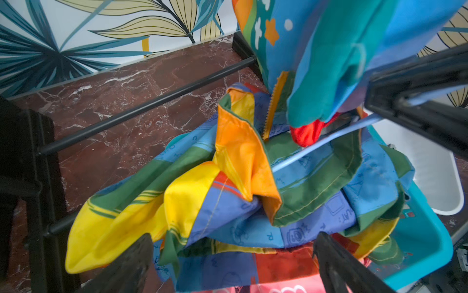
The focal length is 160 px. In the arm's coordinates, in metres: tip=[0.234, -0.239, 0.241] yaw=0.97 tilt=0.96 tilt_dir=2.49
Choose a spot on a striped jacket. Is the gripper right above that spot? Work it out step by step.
Striped jacket: at (228, 177)
Spot straight below the gripper: (229, 239)
Gap right in the image ≈ -0.004 m
Gap up in the image ≈ 0.035 m
Image right, in the arm's axes = (cos(yaw), sin(yaw)) = (cos(0.97), sin(0.97)) = (0.565, 0.825)
Image up, in the arm's axes = (-sin(yaw), cos(yaw)) = (-0.825, 0.565)
Move = gap right · image right + gap up · image up = -0.004 · (0.565, 0.825) + 0.035 · (-0.825, 0.565) = (-0.031, 0.016) m
New position = tip + move = (0.234, -0.239) + (-0.031, 0.016) = (0.203, -0.223) m
Distance to move = √((-0.031)² + 0.016²) = 0.035 m
Lined up (within 0.02 m)? 0.035 ≥ 0.02, so no
